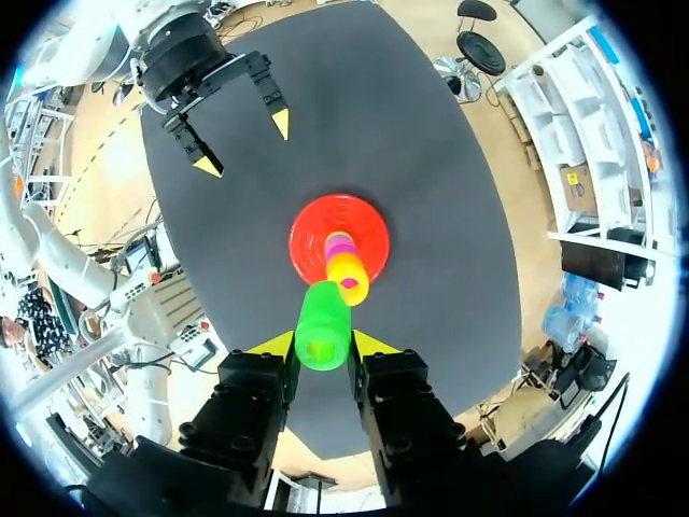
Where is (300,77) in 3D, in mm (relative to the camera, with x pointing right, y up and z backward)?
(-60, 342, -347)

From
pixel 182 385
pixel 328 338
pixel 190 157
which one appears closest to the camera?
pixel 328 338

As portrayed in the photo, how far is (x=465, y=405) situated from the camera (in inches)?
17.66

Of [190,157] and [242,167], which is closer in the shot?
[190,157]

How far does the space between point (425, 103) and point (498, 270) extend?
1.237 feet

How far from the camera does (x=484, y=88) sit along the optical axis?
952mm

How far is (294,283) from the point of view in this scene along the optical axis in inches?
16.12

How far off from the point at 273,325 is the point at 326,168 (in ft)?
1.025

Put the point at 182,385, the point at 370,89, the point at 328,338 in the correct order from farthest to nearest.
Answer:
the point at 182,385
the point at 370,89
the point at 328,338

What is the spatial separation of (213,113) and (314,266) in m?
0.377

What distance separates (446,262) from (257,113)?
45.9 centimetres

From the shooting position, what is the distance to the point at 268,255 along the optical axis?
0.403 metres

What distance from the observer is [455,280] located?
400 millimetres

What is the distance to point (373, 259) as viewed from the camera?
37.7 cm

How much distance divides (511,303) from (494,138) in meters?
1.177

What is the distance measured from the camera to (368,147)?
14.51 inches

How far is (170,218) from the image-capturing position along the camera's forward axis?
396 mm

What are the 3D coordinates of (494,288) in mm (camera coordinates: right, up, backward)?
(355, -80, -399)

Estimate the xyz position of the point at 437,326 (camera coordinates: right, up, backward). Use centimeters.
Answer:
(21.9, -15.6, -41.6)

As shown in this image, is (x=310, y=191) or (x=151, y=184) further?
(x=151, y=184)

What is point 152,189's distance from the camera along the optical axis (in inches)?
43.90

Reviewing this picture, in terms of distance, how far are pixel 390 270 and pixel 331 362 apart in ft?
1.078

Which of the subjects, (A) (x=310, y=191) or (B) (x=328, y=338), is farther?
(A) (x=310, y=191)
